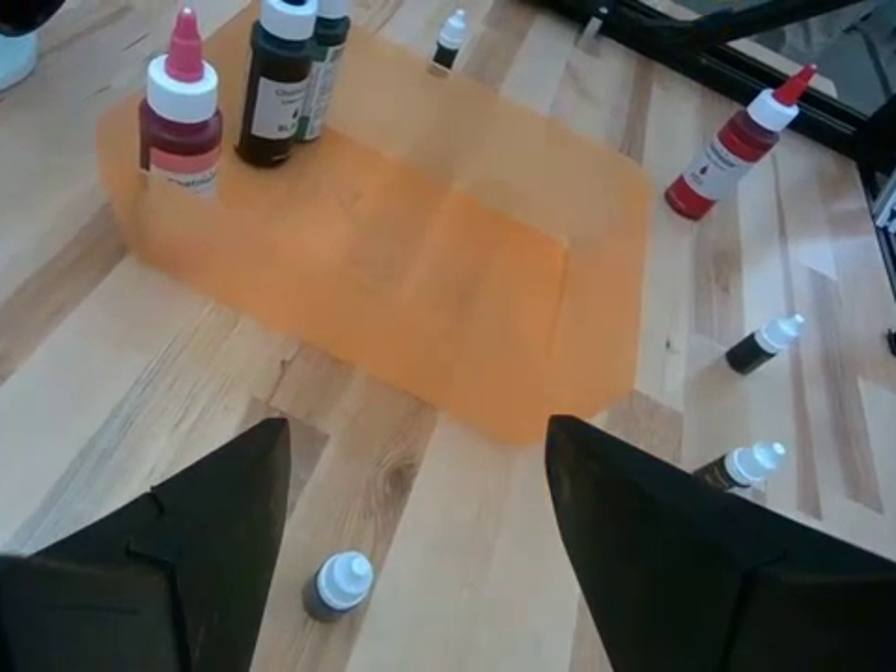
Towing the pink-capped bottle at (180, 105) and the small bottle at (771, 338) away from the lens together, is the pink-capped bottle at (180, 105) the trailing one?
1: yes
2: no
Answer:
1: yes
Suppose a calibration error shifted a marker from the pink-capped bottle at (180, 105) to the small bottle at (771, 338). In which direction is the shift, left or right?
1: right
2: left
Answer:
1: right
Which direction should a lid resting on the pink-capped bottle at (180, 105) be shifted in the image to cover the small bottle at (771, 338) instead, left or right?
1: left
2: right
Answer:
2: right
